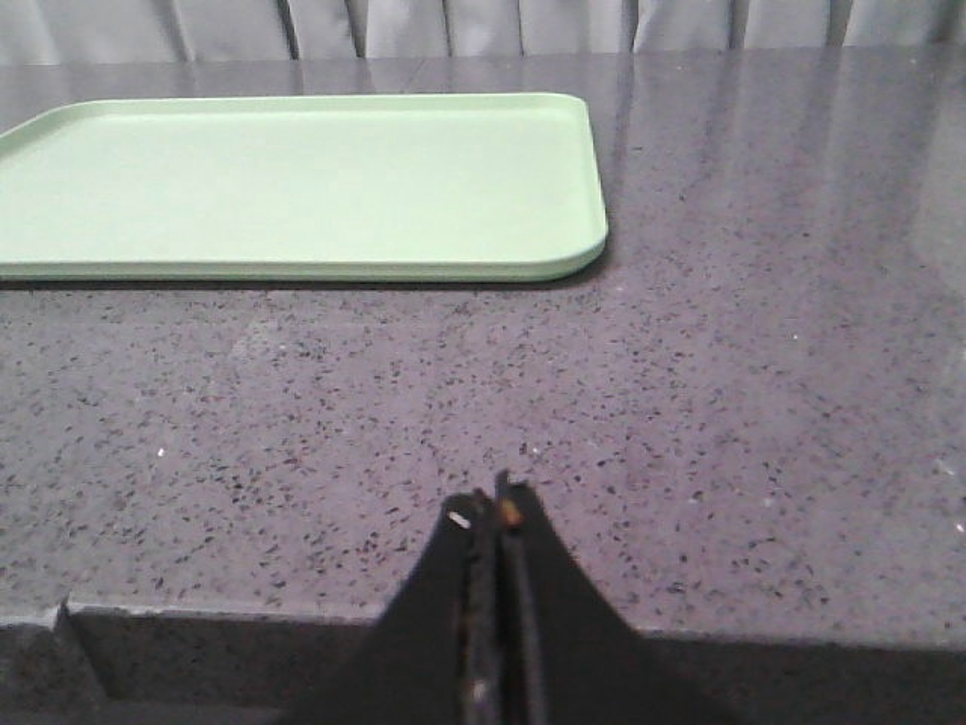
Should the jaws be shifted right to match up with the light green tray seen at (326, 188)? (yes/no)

no

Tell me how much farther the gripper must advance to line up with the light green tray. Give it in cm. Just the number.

31.2

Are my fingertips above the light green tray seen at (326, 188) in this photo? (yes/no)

no

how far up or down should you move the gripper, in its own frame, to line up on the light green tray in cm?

0.8 up

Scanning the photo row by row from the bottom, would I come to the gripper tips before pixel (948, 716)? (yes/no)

no

